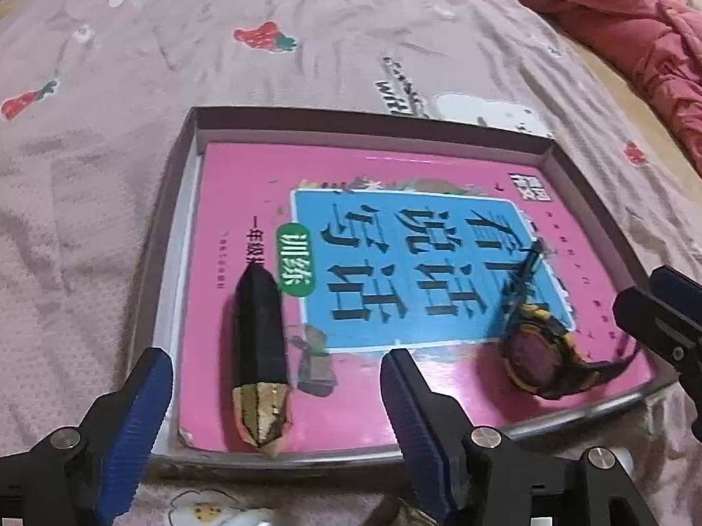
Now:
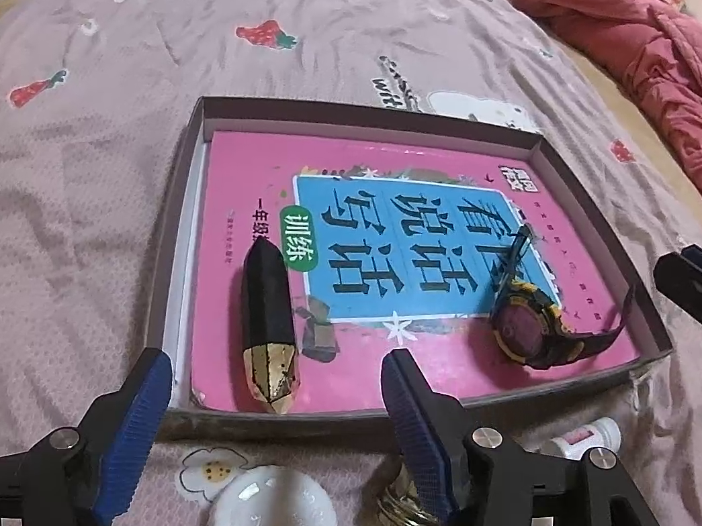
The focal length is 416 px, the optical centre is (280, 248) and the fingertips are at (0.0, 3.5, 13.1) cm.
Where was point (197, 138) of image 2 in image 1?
[189, 151]
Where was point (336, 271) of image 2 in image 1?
[336, 295]
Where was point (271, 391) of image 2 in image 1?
[261, 434]
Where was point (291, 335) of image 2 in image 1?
[285, 369]
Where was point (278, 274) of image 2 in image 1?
[271, 303]
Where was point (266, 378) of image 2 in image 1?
[255, 421]
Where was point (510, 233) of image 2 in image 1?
[522, 248]
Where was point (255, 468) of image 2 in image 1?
[246, 510]
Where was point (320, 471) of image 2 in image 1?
[315, 511]
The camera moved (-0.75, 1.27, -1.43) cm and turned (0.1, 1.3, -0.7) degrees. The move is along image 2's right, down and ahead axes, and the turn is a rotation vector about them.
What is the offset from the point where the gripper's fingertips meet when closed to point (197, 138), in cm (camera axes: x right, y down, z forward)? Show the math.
Same point in image 1: (189, 151)
Lens distortion: small
With the camera's turn undone = (189, 151) rotated by (-0.1, -1.3, 0.7) degrees = (180, 150)
Parallax in x = 180 - 197 = -17 px
Pixels from centre = 180 - 280 = -100 px
Depth = (focal length · move right - pixels from centre · move ahead) / parallax = (416 · (-0.75) - (-100) · (-1.43)) / (-17) = (-312 - 143) / (-17) = -455 / (-17) = 26.8 cm
Right of the camera ≈ -5.6 cm
Down from the camera ≈ -7.4 cm
Offset = (right, down, depth) - fingertips = (-5.6, -7.4, 26.8) - (0.0, 3.5, 13.1) = (-5.6, -10.9, 13.7) cm
Would the fingertips close on that exact spot? no
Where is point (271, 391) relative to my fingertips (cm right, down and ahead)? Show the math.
Same point in image 1: (261, 434)
Lens distortion: too large to triangulate
Estimated depth ≈ 15.9 cm
Right of the camera ≈ -0.3 cm
Down from the camera ≈ 5.7 cm
Offset = (right, down, depth) - fingertips = (-0.3, 5.7, 15.9) - (0.0, 3.5, 13.1) = (-0.3, 2.2, 2.8) cm
Would the fingertips close on that exact spot? no
